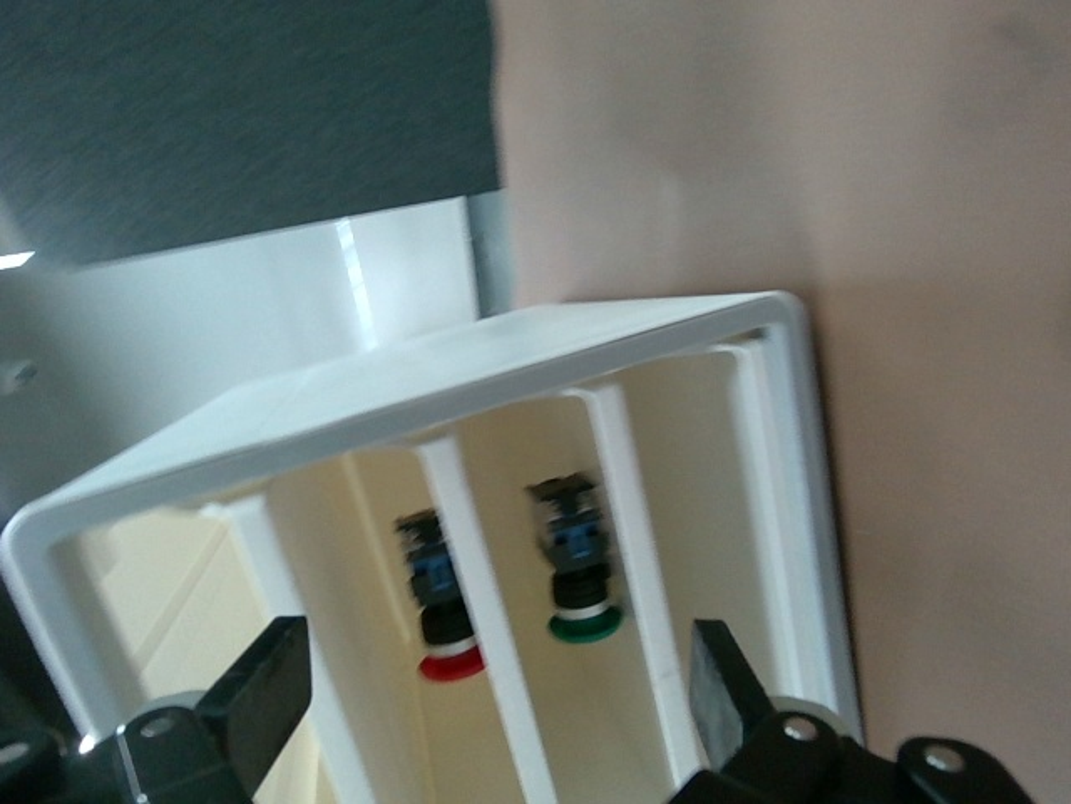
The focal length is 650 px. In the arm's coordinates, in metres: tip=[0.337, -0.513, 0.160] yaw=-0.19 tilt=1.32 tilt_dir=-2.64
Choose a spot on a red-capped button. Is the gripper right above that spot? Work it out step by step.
Red-capped button: pixel (439, 605)
Where the gripper would land: (1003, 480)
Offset right in the image ≈ -0.092 m
Offset up in the image ≈ -0.121 m
Image right, in the arm's axes = (cos(yaw), sin(yaw)) = (cos(-0.19), sin(-0.19)) = (0.982, -0.189)
Image up, in the arm's axes = (-sin(yaw), cos(yaw)) = (0.189, 0.982)
Move = offset right × image right + offset up × image up = -0.092 × (0.982, -0.189) + (-0.121) × (0.189, 0.982) = (-0.113, -0.101) m
New position = tip + move = (0.337, -0.513) + (-0.113, -0.101) = (0.224, -0.614) m
Distance to move = √((-0.113)² + (-0.101)²) = 0.152 m
Lined up (within 0.02 m)? 0.152 ≥ 0.02, so no
